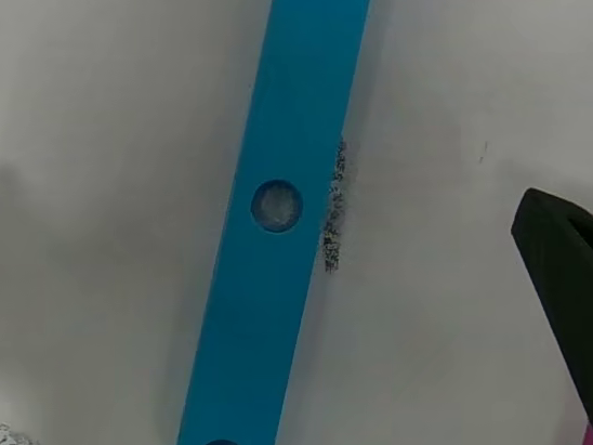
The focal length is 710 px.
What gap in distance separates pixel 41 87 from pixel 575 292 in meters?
0.102

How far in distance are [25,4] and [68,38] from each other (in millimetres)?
11

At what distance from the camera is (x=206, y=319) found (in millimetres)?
131

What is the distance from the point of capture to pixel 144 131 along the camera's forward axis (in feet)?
0.450

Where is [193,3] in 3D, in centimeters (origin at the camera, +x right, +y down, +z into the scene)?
(-2.1, -4.3, 13.9)

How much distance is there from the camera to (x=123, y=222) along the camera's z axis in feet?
0.448

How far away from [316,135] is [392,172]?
0.061 feet

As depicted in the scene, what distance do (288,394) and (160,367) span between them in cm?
2.6

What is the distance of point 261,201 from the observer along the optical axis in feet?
0.443

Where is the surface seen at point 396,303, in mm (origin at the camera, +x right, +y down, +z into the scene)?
(19, 16, 143)

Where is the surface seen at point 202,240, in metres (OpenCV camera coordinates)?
(-0.019, 0.004, 0.139)

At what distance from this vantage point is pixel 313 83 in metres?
0.134

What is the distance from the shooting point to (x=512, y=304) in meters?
0.146

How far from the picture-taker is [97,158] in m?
0.136

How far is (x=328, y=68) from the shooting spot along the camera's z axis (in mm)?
134

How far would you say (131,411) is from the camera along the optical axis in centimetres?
13.7

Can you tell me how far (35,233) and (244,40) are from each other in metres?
0.056
